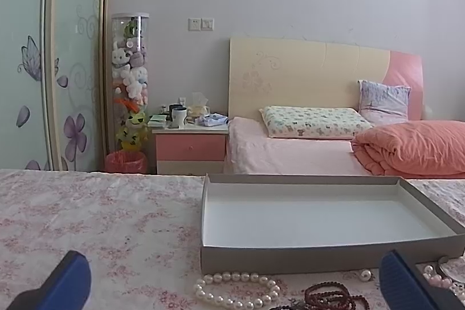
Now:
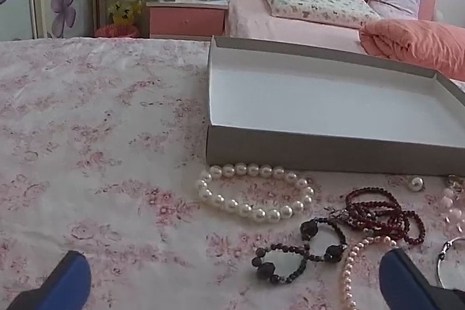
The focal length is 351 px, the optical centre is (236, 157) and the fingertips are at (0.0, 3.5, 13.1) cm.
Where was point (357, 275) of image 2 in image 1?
out of view
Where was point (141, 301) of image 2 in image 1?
out of view
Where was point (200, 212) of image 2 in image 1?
[197, 306]
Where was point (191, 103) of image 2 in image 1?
[191, 230]
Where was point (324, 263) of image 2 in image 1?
out of view
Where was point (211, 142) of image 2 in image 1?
[204, 258]
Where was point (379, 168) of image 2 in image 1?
[336, 267]
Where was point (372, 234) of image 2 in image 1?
out of view
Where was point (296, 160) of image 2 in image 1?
[268, 267]
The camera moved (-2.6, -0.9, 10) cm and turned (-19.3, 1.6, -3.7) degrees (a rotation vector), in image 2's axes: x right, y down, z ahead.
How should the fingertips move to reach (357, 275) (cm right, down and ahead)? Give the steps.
Same point in image 1: out of view, so can't triangulate
Depth by eye ≈ 19.2 cm
Right of the camera ≈ 7.2 cm
Down from the camera ≈ 7.0 cm
Offset = (right, down, depth) − fingertips = (7.2, 7.0, 19.2) − (0.0, 3.5, 13.1) = (7.2, 3.5, 6.1) cm
Would the fingertips close on that exact spot? no
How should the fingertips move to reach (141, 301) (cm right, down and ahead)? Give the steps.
Same point in image 1: out of view, so can't triangulate
Depth by eye ≈ 16.5 cm
Right of the camera ≈ -4.9 cm
Down from the camera ≈ 7.4 cm
Offset = (right, down, depth) − fingertips = (-4.9, 7.4, 16.5) − (0.0, 3.5, 13.1) = (-4.9, 3.9, 3.4) cm
Would the fingertips close on that exact spot? no
